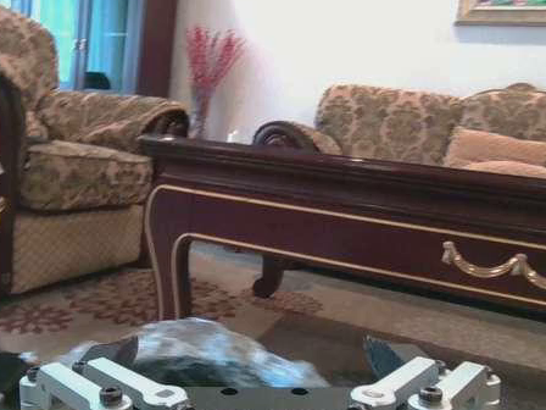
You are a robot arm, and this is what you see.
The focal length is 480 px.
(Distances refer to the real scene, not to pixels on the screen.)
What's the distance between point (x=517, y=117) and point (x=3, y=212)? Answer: 2.4 metres.
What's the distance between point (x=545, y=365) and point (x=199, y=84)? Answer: 2.5 metres.
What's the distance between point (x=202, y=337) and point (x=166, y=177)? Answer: 0.7 metres.
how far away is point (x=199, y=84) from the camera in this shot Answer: 3.2 metres.
